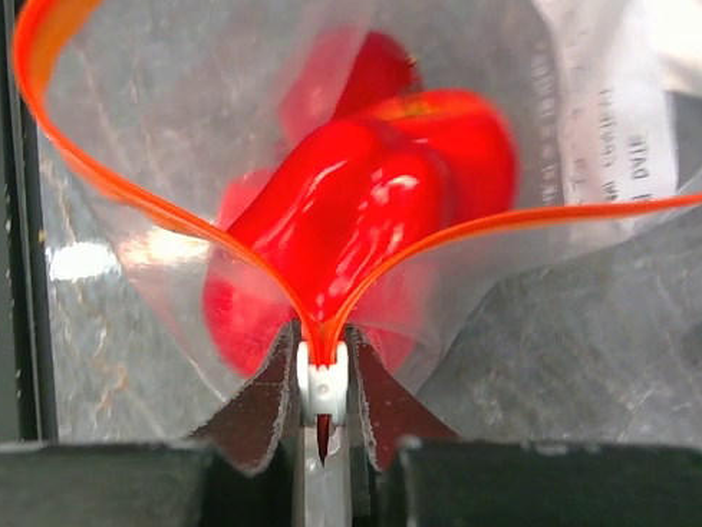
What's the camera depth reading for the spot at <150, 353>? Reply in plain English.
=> That's 32.3 centimeters.
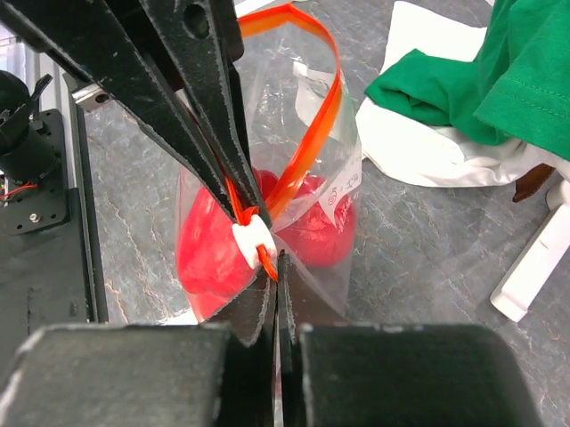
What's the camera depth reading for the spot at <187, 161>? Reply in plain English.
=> That's 11.9 centimeters.
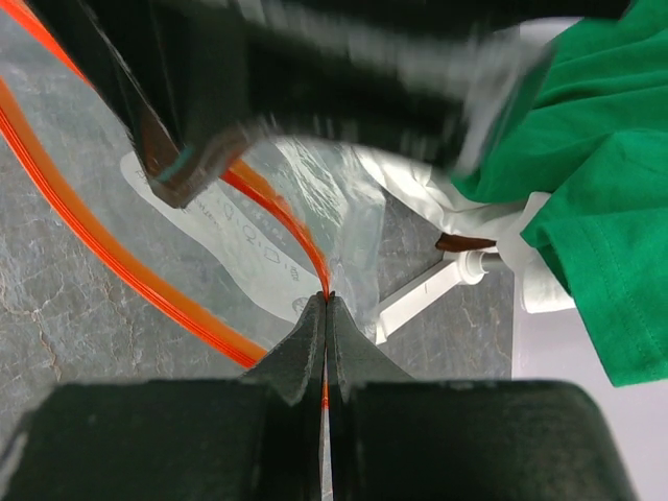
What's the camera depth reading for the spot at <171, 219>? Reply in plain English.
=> That's 32.0 centimeters.
